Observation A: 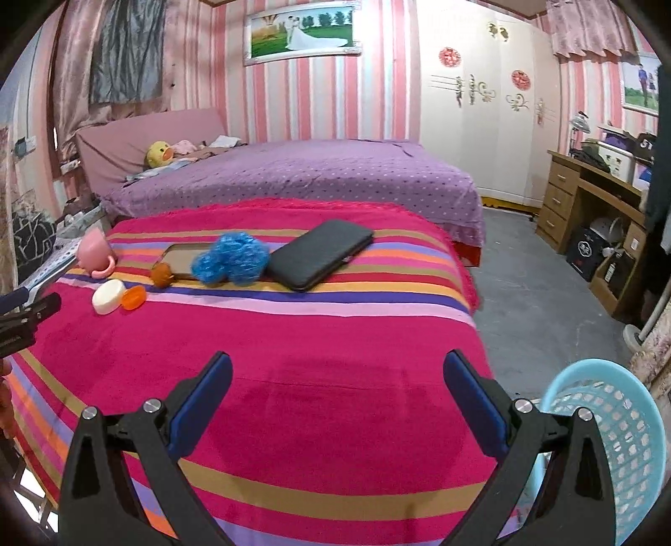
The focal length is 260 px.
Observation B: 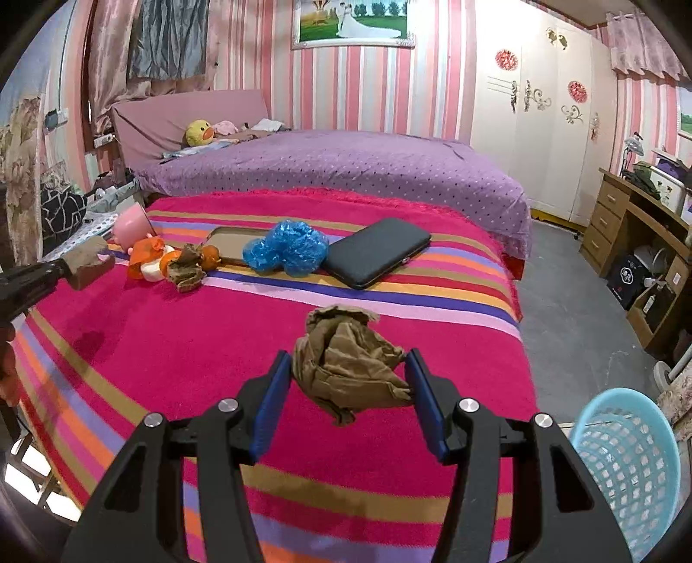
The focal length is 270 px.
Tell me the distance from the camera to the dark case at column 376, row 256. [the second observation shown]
about 311 mm
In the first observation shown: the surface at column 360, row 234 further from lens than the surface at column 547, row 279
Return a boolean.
false
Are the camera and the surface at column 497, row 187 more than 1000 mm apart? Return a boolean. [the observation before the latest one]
true
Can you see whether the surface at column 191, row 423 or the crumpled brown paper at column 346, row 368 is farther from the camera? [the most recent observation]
the crumpled brown paper at column 346, row 368
